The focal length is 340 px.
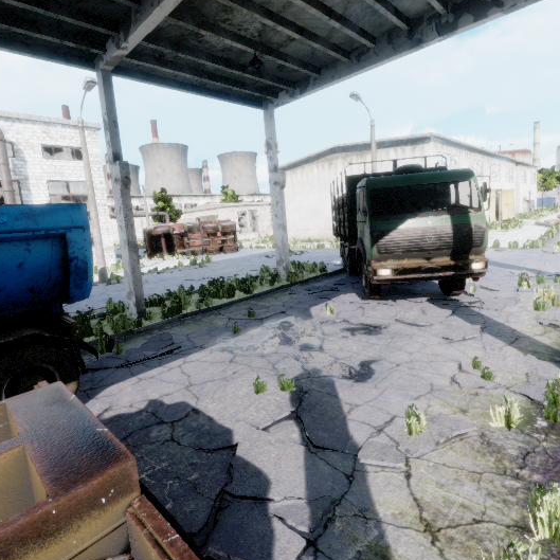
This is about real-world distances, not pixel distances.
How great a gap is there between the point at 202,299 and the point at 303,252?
46.6ft

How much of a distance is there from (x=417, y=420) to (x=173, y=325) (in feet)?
23.8

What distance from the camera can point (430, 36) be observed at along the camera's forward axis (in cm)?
969

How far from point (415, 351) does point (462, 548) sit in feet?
13.3

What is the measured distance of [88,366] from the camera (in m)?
7.10

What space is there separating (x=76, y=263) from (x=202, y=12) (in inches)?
296

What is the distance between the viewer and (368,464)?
12.9ft

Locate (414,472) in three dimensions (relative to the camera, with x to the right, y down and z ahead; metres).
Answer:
(1.42, 2.02, 3.75)

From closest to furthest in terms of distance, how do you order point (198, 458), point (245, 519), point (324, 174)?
point (245, 519), point (198, 458), point (324, 174)

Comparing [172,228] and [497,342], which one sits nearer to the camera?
[497,342]

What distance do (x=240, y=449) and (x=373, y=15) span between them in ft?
38.3

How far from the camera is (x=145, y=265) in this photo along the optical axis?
26.7 m

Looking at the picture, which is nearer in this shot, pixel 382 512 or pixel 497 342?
pixel 382 512

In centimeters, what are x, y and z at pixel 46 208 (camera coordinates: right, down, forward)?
(-342, -106, 481)

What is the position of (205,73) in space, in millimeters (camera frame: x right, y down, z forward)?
(-2604, -7243, 11358)

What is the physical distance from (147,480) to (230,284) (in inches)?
372

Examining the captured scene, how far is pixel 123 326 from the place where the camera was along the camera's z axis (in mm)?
9625

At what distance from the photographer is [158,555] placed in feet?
4.81

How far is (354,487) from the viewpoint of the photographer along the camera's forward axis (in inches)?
143

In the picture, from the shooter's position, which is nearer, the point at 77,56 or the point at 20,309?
the point at 20,309

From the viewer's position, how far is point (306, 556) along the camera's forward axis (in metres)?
2.96

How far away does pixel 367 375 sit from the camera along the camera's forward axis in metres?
5.95

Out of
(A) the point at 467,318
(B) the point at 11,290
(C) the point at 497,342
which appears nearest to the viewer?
(B) the point at 11,290
